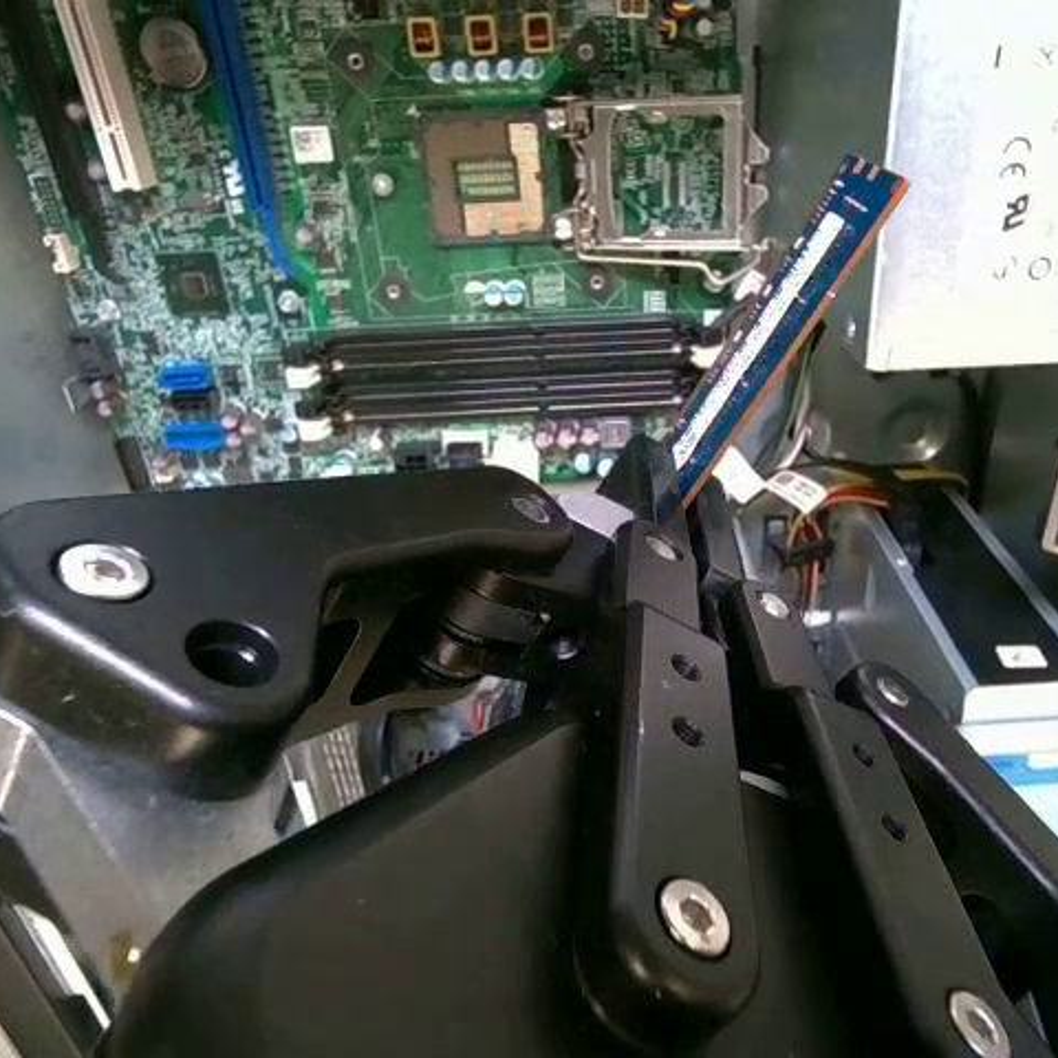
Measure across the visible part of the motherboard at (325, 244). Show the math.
Actual size ≈ 25.1 cm
Edges: (45, 244), (763, 244)
Size in the image = 763 - 45 = 718 px
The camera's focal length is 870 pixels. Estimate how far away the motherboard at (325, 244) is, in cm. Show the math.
Depth = focal length · actual size / size in the image = 870 · 25.1 / 718 = 30.4 cm
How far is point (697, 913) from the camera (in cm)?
6.6
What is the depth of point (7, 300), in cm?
29.0
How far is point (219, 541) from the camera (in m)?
0.080
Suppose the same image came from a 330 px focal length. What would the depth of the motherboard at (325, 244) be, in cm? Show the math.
Depth = focal length · actual size / size in the image = 330 · 25.1 / 718 = 11.5 cm
